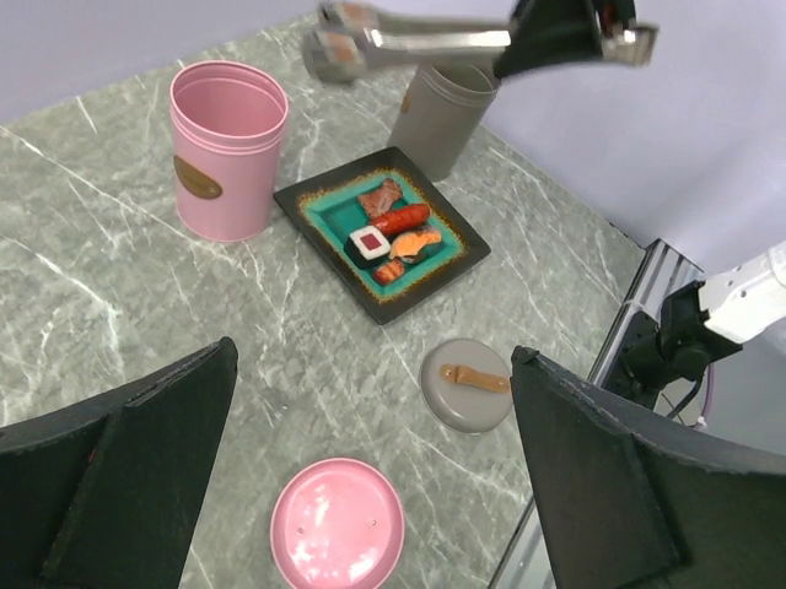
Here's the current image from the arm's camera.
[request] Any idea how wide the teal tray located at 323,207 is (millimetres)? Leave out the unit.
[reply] 206
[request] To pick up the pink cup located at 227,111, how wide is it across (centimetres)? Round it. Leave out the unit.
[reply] 10
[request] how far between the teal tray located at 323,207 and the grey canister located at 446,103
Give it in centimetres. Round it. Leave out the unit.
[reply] 20
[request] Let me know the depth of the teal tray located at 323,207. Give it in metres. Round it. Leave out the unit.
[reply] 0.60
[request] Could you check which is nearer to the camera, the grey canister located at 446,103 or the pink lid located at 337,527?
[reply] pink lid
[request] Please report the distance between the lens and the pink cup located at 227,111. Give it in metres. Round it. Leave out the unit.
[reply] 0.50
